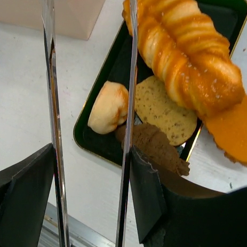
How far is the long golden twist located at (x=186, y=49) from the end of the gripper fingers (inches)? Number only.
7.9
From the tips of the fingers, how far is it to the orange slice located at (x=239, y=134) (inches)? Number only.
7.9
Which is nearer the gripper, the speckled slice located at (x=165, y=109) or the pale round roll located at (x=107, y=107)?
pale round roll
